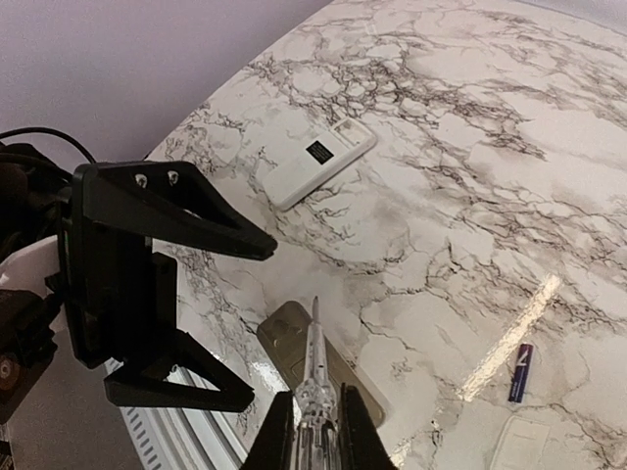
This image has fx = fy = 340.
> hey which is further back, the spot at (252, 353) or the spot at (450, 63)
the spot at (450, 63)
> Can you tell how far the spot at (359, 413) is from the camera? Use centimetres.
approx. 7.6 centimetres
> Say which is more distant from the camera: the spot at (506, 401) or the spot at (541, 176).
the spot at (541, 176)
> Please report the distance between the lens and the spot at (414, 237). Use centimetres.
approx. 28.7 centimetres
